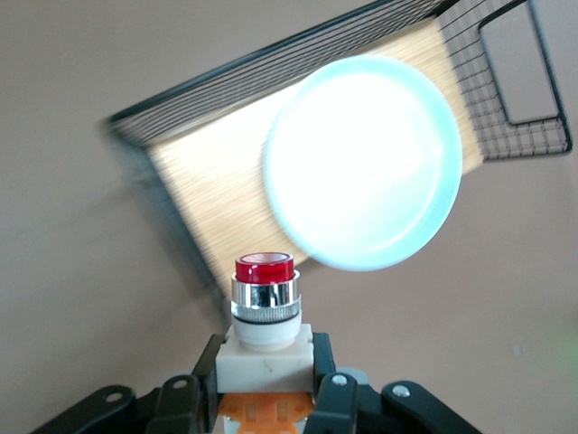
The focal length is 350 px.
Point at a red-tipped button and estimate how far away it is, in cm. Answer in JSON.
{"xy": [269, 267], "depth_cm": 13.8}
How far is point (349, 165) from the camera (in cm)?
32.9
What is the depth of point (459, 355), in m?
0.58
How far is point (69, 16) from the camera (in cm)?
39.5
